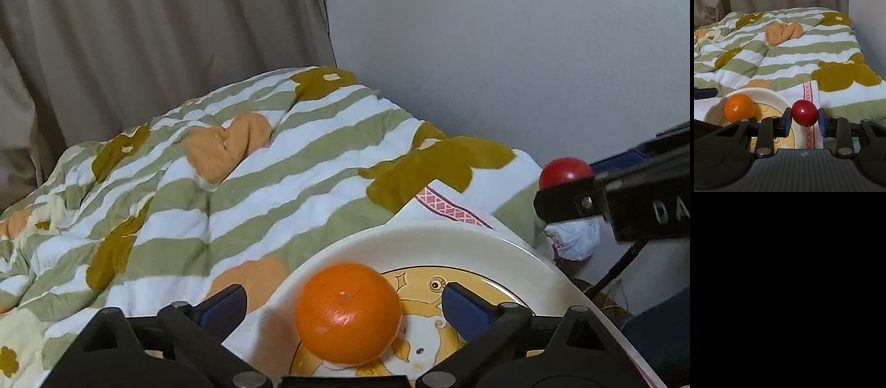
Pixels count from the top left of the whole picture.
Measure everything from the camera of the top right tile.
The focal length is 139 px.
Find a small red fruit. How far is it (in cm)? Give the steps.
Position in the image: (804, 115)
Opposite edges: (804, 99), (804, 126)
Span in the image = 126 - 99 = 27 px
Physical span ≈ 2.6 cm
Depth = focal length * physical span / span in the image = 139 * 2.6 / 27 = 13.4 cm
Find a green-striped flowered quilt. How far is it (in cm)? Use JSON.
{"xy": [774, 46], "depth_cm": 71.1}
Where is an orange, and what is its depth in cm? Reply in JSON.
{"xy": [739, 108], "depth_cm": 20.8}
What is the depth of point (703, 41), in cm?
77.5
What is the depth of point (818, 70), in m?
0.478
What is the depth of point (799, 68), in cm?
51.0
